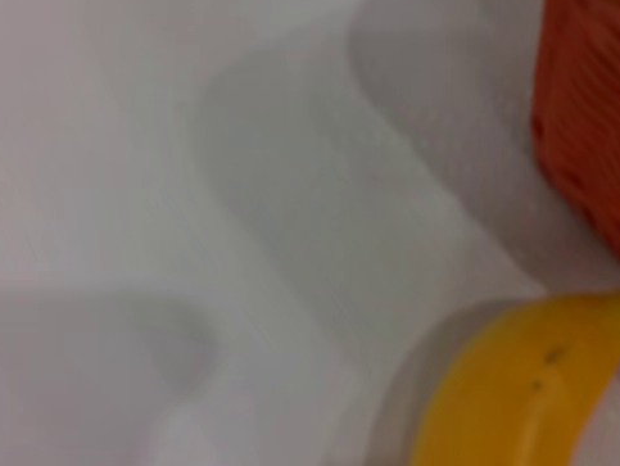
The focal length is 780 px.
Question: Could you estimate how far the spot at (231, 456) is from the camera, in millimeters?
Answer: 235 mm or so.

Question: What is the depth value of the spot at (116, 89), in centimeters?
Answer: Roughly 27.8 cm from the viewpoint.

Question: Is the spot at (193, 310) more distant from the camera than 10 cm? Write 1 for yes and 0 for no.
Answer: 1

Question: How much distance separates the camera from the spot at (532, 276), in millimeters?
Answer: Close to 275 mm.

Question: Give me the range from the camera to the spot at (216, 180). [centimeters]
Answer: It's about 27.0 cm away.

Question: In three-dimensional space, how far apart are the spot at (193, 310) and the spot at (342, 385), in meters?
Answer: Best guess: 0.054 m.

